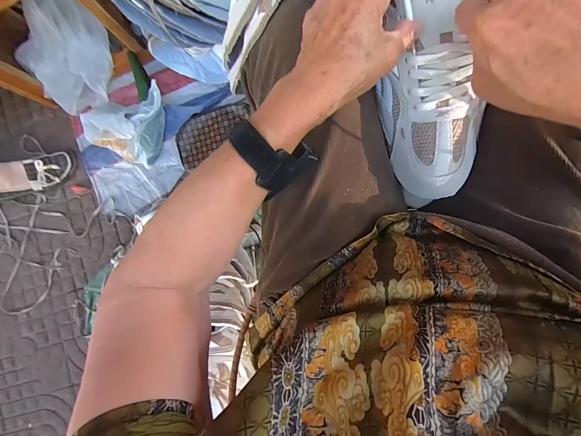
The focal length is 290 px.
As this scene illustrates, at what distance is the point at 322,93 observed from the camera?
0.220 m

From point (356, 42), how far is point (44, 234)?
0.940m

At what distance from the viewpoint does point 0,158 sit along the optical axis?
30.14 inches

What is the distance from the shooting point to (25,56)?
25.00 inches

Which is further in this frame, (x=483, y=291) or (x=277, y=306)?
(x=277, y=306)

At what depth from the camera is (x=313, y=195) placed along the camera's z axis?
30.3 cm

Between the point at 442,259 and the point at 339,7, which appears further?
the point at 442,259

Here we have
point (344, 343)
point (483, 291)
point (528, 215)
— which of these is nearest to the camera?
point (344, 343)

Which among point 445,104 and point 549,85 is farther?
point 445,104

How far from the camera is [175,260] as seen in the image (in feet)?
0.712

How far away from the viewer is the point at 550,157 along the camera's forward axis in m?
0.272

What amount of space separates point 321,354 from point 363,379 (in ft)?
0.100

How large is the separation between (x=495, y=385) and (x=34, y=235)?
1.034 m

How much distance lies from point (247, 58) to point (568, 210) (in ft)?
1.208

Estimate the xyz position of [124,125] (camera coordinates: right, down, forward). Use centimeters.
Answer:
(-39.9, -22.2, 69.8)

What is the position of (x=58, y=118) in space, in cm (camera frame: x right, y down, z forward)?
(-62.2, -26.6, 78.1)

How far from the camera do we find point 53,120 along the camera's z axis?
0.782 m

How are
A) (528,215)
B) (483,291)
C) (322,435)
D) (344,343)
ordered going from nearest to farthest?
1. (322,435)
2. (344,343)
3. (483,291)
4. (528,215)

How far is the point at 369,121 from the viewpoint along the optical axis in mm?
308

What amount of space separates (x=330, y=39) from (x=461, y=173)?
19.6 cm

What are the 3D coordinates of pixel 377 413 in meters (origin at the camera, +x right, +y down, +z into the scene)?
(0.051, 0.115, 0.171)

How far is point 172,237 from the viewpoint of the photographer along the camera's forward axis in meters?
0.218

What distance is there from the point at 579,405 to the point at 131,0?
774mm
